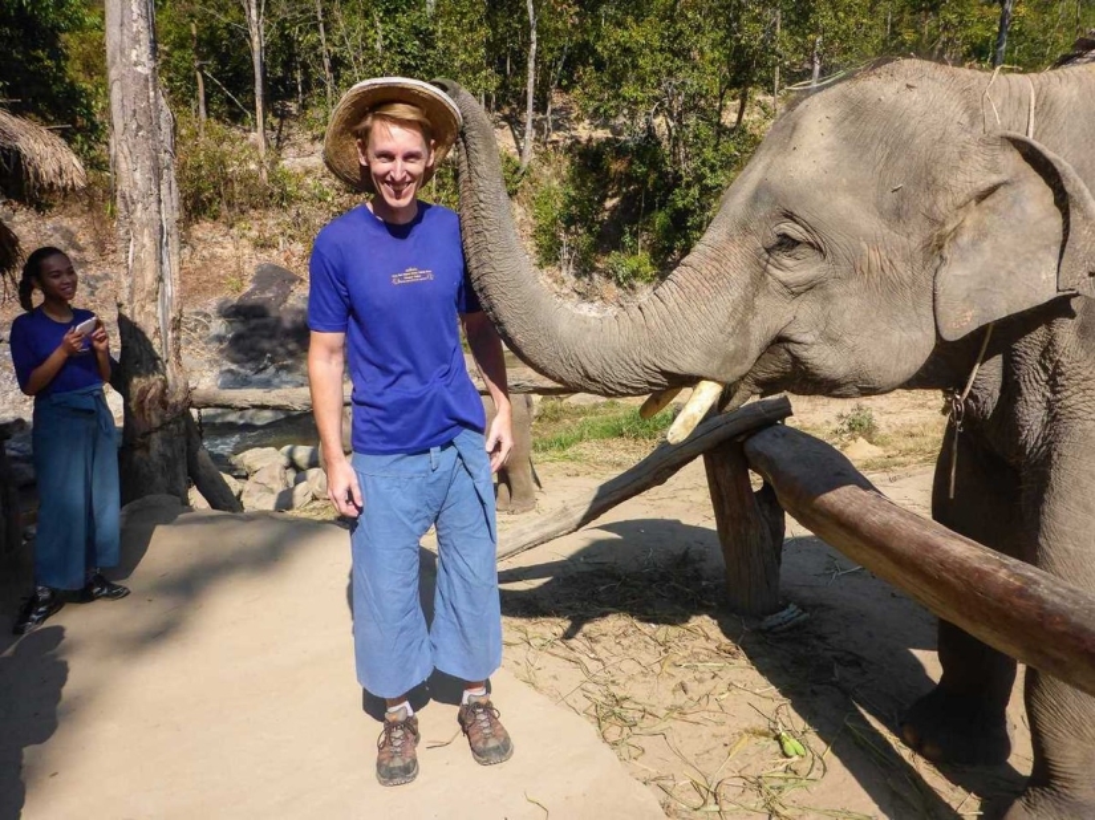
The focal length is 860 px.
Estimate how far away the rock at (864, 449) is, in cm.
823.4
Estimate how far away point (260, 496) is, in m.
8.258
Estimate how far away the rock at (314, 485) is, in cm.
824.2
